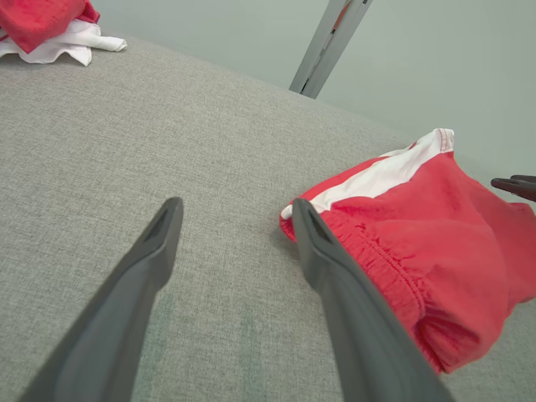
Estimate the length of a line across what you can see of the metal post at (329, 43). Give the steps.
True span ≈ 7.9 cm
Endpoints: (313, 34), (343, 51)
Span in the image = sqrt((343 - 313)^2 + (51 - 34)^2) = 34 px
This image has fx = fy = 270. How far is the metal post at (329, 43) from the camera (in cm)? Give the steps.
Depth = focal length * true span / span in the image = 270 * 7.9 / 34 = 62.7 cm
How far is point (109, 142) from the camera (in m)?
0.209
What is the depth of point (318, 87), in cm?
66.9
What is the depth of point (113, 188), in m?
0.184
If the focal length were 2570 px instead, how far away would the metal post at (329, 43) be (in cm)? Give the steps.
Depth = focal length * true span / span in the image = 2570 * 7.9 / 34 = 597.1 cm
